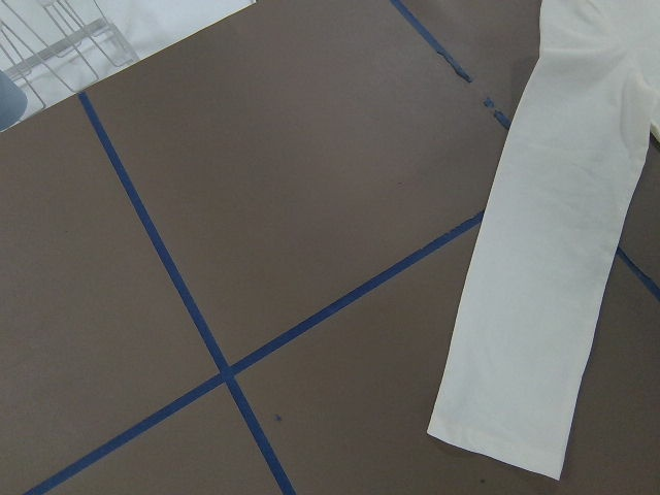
| pixel (274, 114) distance to camera | 0.567 m |
| pixel (242, 67) distance to camera | 0.593 m |
| pixel (248, 111) distance to camera | 0.571 m |
| pixel (109, 208) distance to camera | 0.538 m |
| pixel (428, 204) distance to camera | 0.518 m |
| pixel (550, 392) distance to camera | 0.446 m |
| camera range to pixel (331, 108) | 0.566 m |
| true distance pixel (428, 204) to pixel (274, 114) | 0.210 m |
